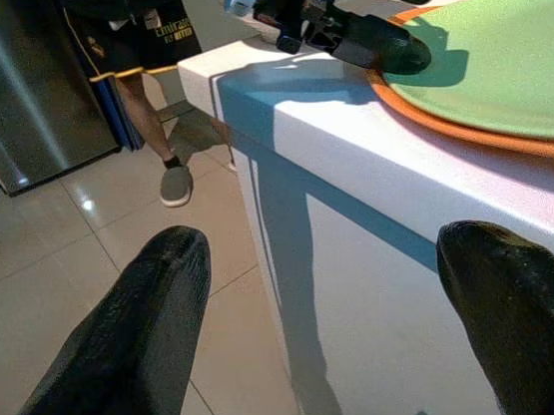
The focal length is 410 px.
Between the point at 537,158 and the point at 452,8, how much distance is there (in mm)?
176

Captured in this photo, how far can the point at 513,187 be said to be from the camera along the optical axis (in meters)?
0.156

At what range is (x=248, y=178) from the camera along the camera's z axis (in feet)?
1.246

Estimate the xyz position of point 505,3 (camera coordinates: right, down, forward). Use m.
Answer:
(0.164, -0.147, 0.282)

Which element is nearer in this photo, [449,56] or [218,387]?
[449,56]

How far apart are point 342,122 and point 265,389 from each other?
0.807 metres

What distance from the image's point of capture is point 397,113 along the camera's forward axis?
0.216 meters

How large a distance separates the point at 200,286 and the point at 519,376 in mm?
67

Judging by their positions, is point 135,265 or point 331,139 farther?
point 331,139

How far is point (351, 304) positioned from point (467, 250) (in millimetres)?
249

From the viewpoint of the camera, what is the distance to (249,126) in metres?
0.293

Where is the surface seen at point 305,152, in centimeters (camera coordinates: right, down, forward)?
(1.7, -3.4, 24.4)

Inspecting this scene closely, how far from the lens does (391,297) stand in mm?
266

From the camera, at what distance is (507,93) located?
0.195 metres

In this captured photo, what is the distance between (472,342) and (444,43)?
22.2cm

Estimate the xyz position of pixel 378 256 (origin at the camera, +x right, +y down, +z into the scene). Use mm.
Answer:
(64, 31, 254)

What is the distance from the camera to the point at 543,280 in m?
0.067

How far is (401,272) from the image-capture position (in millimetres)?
240

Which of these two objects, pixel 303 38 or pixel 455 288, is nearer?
pixel 455 288

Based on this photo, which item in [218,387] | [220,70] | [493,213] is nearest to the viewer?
[493,213]

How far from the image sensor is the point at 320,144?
0.228m

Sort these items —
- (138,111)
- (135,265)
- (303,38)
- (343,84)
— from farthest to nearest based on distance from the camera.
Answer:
(138,111), (343,84), (303,38), (135,265)
